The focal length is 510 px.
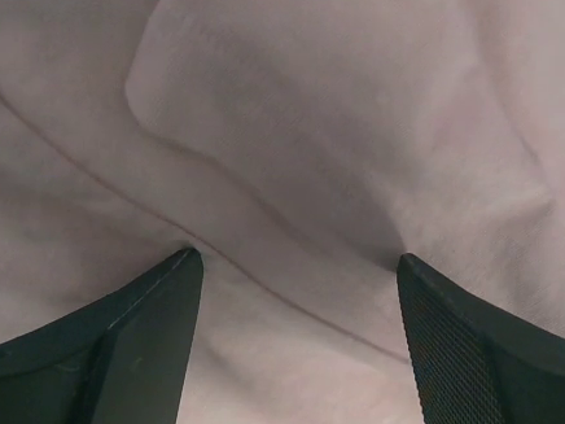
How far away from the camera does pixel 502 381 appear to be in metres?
0.07

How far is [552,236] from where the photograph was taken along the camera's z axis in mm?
169

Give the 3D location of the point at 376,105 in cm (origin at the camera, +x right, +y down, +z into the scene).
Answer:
(2.6, -2.9, 13.8)

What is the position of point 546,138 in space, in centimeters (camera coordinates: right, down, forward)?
(8.0, -2.2, 15.0)

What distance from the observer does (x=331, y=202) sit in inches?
5.96

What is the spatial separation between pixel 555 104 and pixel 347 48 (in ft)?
0.22

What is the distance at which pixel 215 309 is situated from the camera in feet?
0.54

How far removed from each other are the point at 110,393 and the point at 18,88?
81mm

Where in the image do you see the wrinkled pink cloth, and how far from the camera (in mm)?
(414, 82), 136 mm

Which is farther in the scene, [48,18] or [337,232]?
[337,232]

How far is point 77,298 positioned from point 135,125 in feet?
0.20

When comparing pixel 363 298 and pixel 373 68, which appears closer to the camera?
pixel 373 68

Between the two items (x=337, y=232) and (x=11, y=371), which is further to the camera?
(x=337, y=232)

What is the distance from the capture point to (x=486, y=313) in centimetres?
9.6

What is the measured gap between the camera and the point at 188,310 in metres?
0.14

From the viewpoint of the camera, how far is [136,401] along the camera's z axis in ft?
0.32

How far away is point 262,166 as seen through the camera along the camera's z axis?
143mm

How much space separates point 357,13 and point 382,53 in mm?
13
